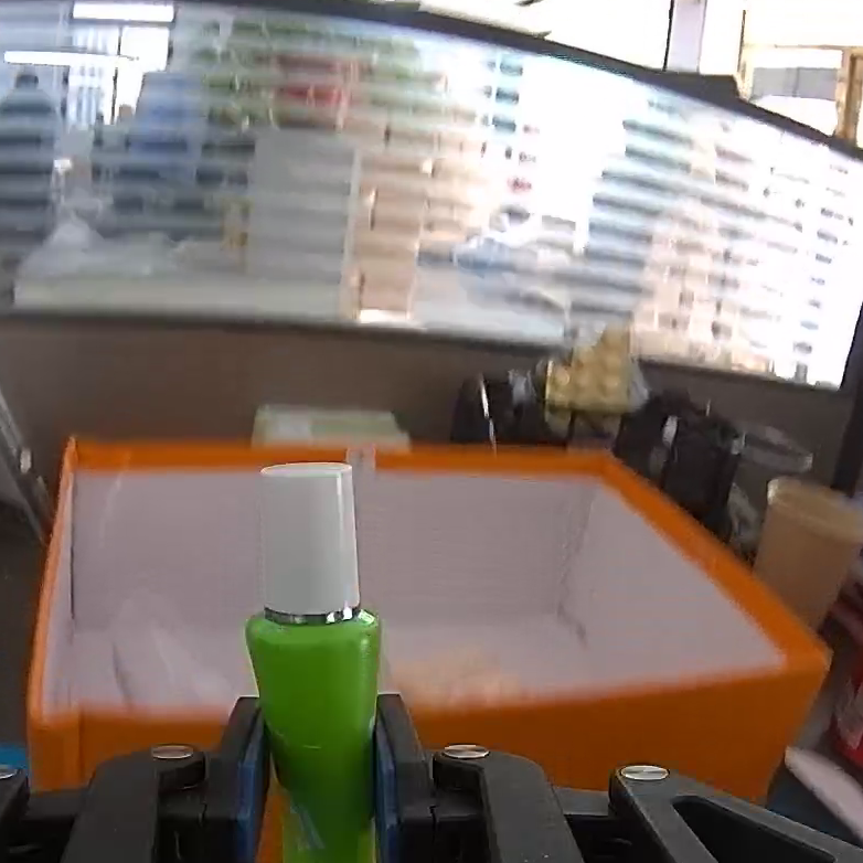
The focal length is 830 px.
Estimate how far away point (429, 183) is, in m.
0.508
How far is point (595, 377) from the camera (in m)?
0.565
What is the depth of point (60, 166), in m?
0.459
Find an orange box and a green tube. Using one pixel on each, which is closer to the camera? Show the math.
Orange box: at (543, 735), depth ≈ 24.1 cm
Green tube: at (316, 671), depth ≈ 11.4 cm
Depths: 11.4 < 24.1
Closer to the camera: green tube
